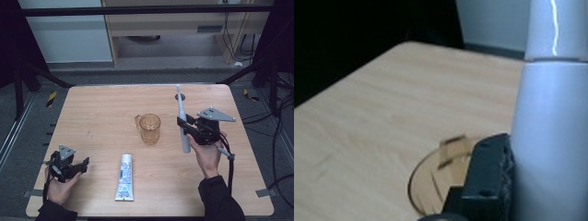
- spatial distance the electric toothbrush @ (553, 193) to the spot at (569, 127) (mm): 16
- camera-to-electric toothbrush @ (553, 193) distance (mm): 86
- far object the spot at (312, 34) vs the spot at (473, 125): spot at (312, 34)
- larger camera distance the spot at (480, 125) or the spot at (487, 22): spot at (487, 22)
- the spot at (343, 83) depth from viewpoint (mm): 639
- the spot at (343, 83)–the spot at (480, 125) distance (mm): 272
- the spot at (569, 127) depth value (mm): 86
